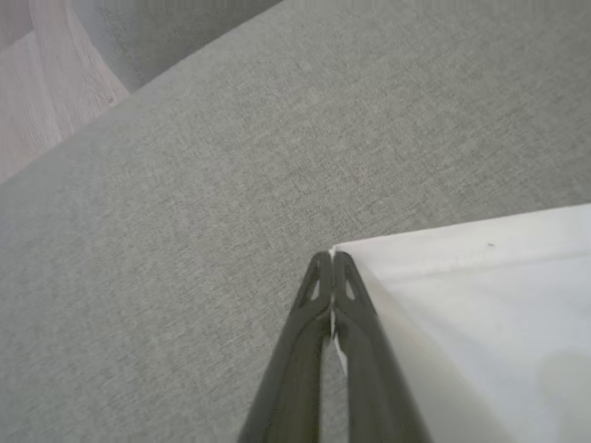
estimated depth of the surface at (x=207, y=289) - 11.8 cm
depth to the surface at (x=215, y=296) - 11.7 cm
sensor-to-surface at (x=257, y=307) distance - 11.2 cm
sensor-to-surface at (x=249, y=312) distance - 11.2 cm
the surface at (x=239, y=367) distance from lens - 10.9 cm
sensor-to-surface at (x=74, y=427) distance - 12.9 cm
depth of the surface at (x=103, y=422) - 12.3 cm
